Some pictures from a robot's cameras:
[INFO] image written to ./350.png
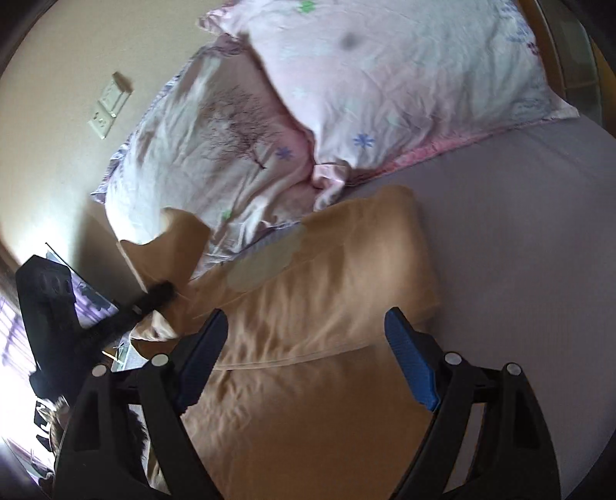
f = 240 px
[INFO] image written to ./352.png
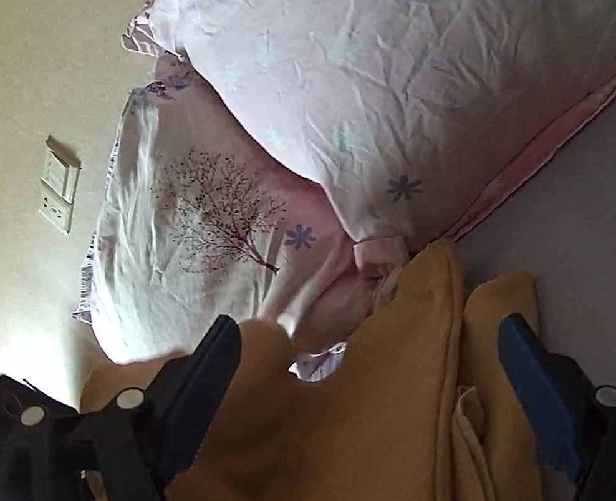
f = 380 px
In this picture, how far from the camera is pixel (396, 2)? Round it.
7 inches.
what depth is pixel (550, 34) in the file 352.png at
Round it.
7 inches.
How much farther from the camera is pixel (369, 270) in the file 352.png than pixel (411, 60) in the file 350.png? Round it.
6 inches.
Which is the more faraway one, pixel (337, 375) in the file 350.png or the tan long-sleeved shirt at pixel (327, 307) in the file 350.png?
The tan long-sleeved shirt at pixel (327, 307) in the file 350.png.
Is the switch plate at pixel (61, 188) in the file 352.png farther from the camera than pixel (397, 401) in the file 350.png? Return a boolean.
True
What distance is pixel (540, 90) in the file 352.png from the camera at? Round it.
8 inches.
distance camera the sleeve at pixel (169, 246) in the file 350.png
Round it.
8 inches.
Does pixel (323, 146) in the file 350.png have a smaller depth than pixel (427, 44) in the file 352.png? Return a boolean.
False
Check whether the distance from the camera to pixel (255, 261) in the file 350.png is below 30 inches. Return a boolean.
True
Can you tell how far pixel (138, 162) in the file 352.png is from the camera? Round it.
15 inches.
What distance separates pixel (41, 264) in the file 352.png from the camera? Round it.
30 inches.
